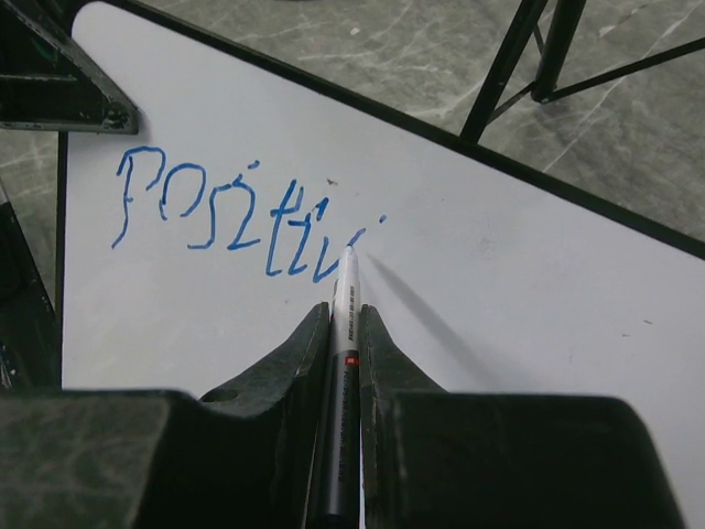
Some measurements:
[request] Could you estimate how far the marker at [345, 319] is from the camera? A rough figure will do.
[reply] 14cm
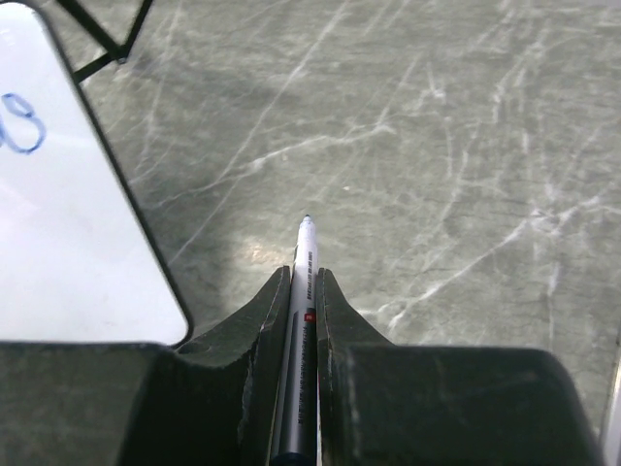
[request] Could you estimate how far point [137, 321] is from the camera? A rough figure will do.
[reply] 34cm
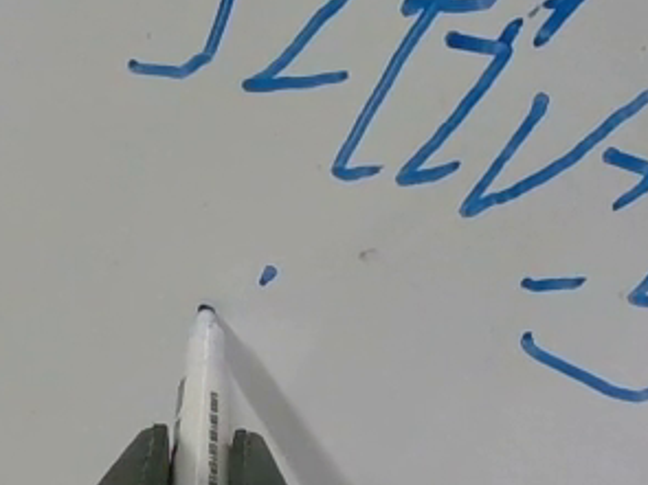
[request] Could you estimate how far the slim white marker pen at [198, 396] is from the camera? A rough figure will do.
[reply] 15cm
